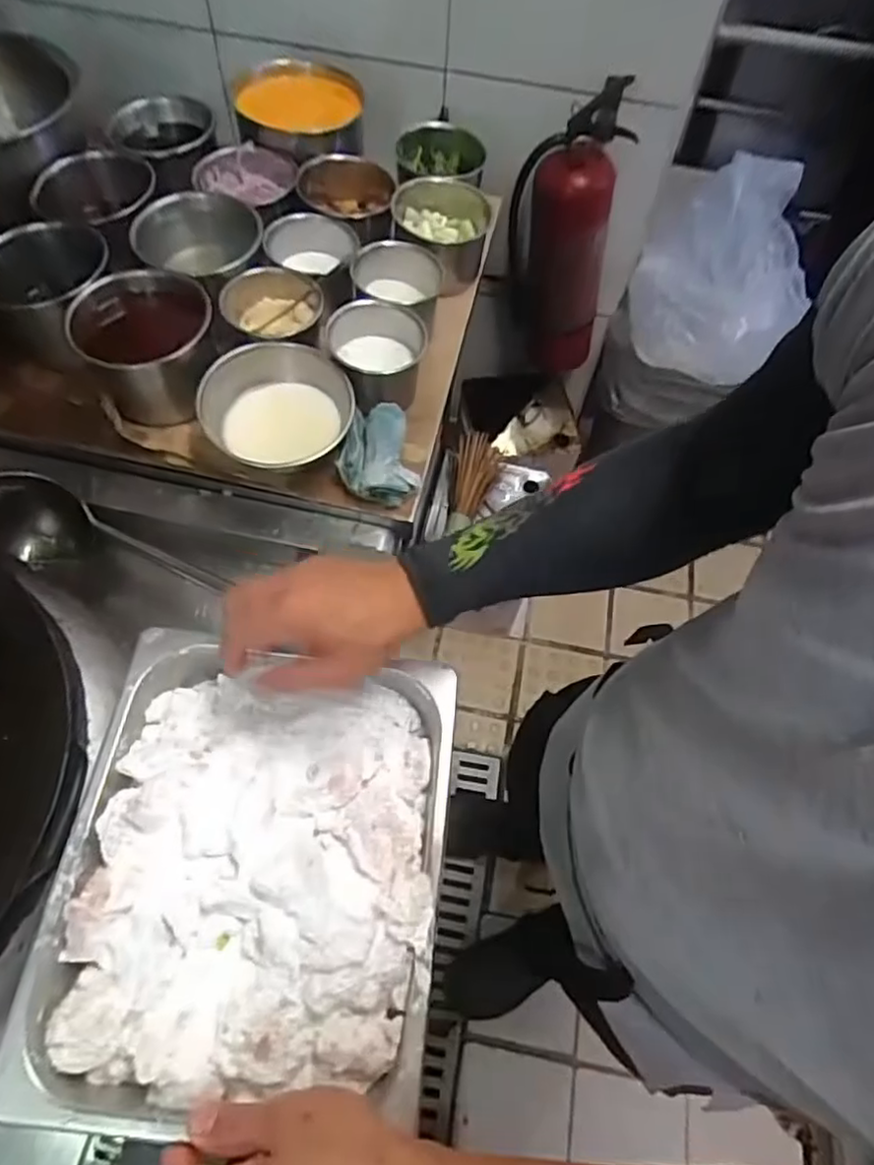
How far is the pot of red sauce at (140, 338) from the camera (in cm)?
75.8
